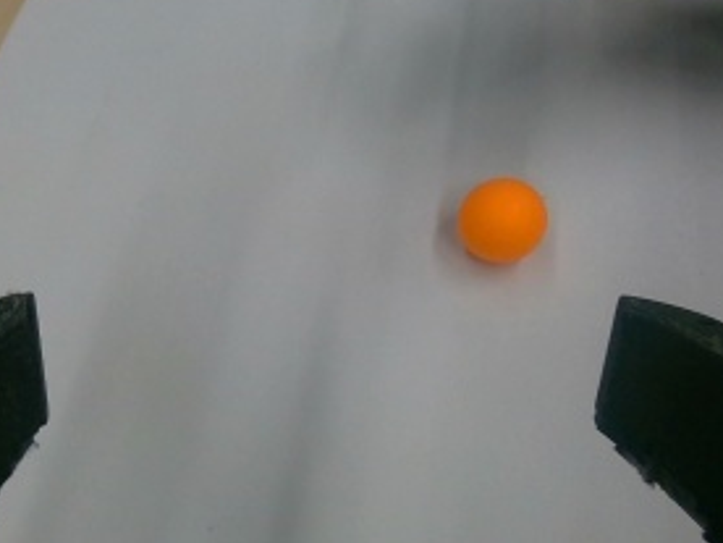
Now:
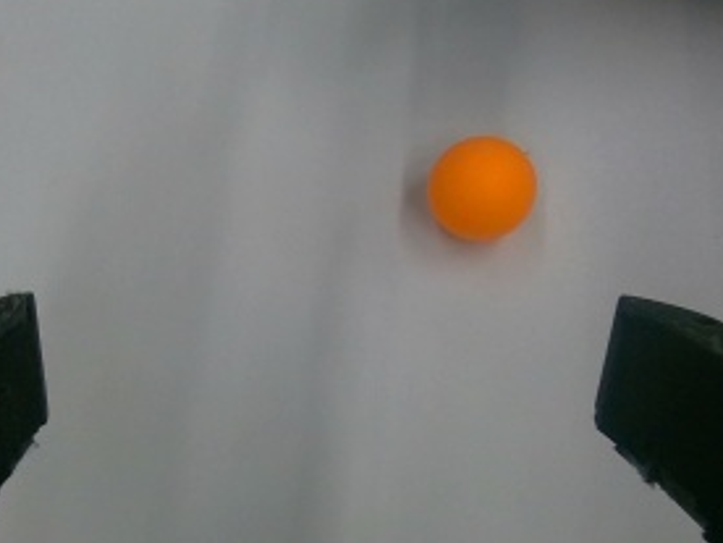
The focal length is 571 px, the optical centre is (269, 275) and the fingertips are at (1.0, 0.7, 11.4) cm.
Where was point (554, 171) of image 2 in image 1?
[566, 210]
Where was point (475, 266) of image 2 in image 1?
[495, 285]
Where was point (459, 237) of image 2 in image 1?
[483, 259]
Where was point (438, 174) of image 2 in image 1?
[466, 207]
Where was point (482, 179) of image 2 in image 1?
[501, 209]
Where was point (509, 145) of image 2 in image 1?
[526, 186]
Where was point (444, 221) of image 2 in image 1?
[470, 246]
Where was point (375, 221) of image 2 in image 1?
[412, 246]
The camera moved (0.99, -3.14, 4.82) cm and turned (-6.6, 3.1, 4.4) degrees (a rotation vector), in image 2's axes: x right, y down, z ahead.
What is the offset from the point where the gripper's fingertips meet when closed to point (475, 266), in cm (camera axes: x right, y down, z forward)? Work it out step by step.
In image 1: (495, 285)
Lens distortion: small
Without the rotation = (495, 285) rotated by (6.6, -3.1, -4.4) degrees = (459, 204)
Disparity in y = 204 − 266 = -62 px
Pixels from centre = 204 − 275 = -71 px
Depth = (focal length × move down − pixels from centre × move ahead) / disparity = (571 × (-3.14) − (-71) × 4.82) / (-62) = (-1792.94 − (-342.22)) / (-62) = -1450.72 / (-62) = 23.4 cm
Right of the camera = (x − centre x) × depth / focal length = (475 − 269) × 23.4 / 571 = 8.4 cm
Down from the camera = (y − centre y) × depth / focal length = (266 − 275) × 23.4 / 571 = -0.4 cm
Offset = (right, down, depth) − fingertips = (8.4, -0.4, 23.4) − (1.0, 0.7, 11.4) = (7.4, -1.1, 12.0) cm
Would closing now pinch that exact spot? no
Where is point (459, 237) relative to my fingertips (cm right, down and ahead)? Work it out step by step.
In image 1: (483, 259)
Lens distortion: small
Without the rotation = (483, 259) rotated by (6.6, -3.1, -4.4) degrees = (446, 178)
Disparity in y = 178 − 237 = -59 px
Pixels from centre = 178 − 275 = -97 px
Depth = (focal length × move down − pixels from centre × move ahead) / disparity = (571 × (-3.14) − (-97) × 4.82) / (-59) = (-1792.94 − (-467.54)) / (-59) = -1325.4 / (-59) = 22.5 cm
Right of the camera = (x − centre x) × depth / focal length = (459 − 269) × 22.5 / 571 = 7.5 cm
Down from the camera = (y − centre y) × depth / focal length = (237 − 275) × 22.5 / 571 = -1.5 cm
Offset = (right, down, depth) − fingertips = (7.5, -1.5, 22.5) − (1.0, 0.7, 11.4) = (6.5, -2.2, 11.1) cm
Would closing now pinch that exact spot? no
